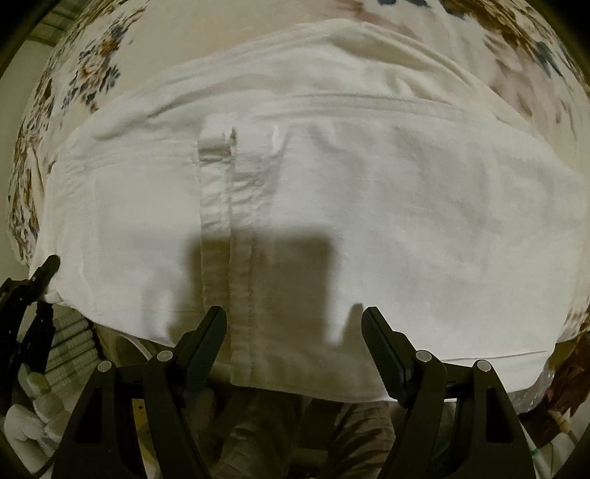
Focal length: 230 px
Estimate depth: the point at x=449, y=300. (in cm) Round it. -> about 13 centimeters
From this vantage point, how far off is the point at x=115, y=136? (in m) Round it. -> about 0.16 meters
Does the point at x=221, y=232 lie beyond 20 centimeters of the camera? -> no
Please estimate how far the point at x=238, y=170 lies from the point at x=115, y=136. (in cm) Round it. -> about 17 centimeters
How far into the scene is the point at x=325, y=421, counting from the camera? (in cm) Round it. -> about 53 centimeters
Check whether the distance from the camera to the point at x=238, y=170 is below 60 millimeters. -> no
